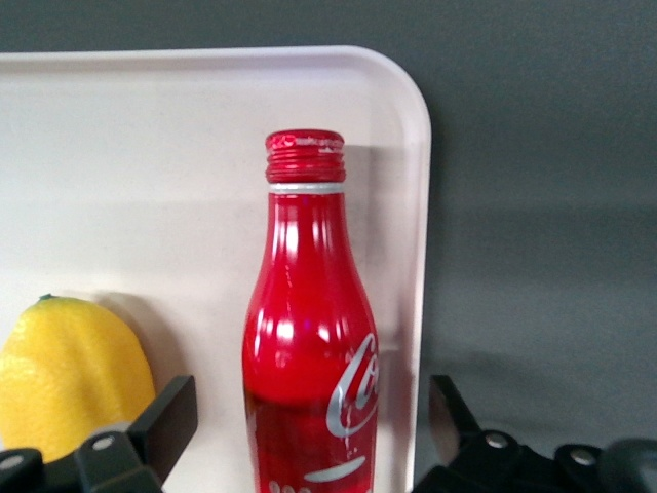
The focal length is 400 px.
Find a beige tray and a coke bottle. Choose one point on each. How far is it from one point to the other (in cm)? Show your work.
Beige tray: at (155, 154), depth ~ 17.7 cm
Coke bottle: at (309, 340), depth ~ 12.7 cm
Offset in the image plane ~ 10.2 cm
Depth offset = 17.7 - 12.7 = 5.0 cm
Straight-line distance = sqrt(offset in the image plane**2 + depth offset**2) = sqrt(10.2**2 + 5.0**2) = 11.4 cm
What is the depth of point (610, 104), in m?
0.16
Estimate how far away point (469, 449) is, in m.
0.09
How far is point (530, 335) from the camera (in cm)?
17.6
